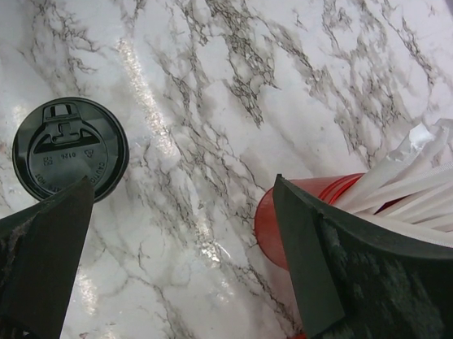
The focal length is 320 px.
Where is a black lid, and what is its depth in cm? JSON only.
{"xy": [71, 140], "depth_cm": 24.7}
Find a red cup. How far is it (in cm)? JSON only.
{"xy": [327, 189], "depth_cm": 24.9}
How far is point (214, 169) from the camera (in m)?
0.376
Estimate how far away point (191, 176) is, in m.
0.372
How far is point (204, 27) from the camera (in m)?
0.400
